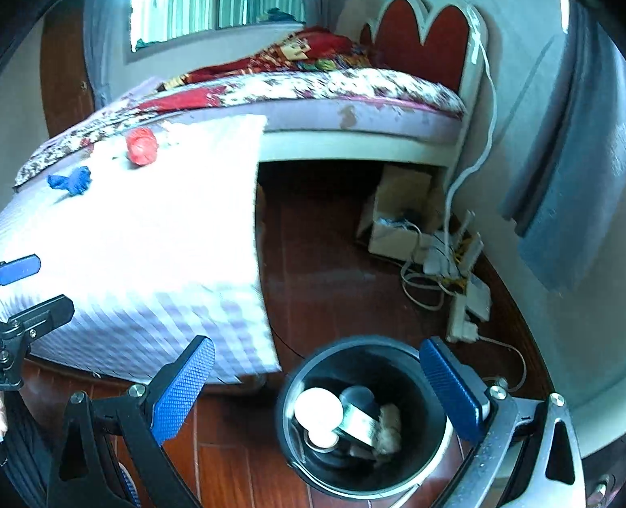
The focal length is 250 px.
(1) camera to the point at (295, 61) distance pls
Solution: ~111.6 centimetres
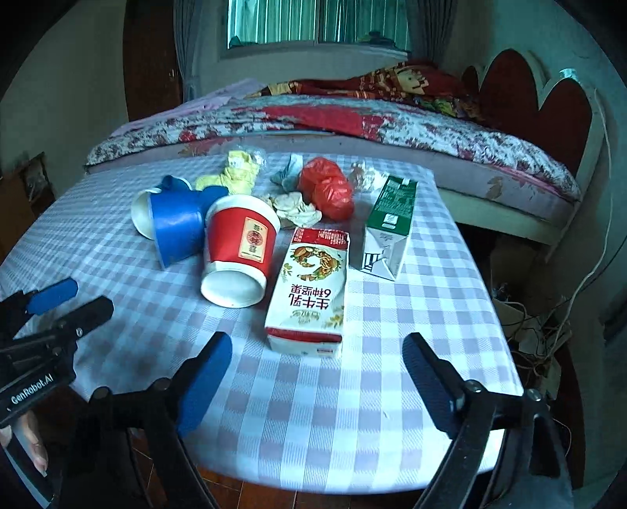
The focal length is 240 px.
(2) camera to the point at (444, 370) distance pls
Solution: ~7.5 centimetres
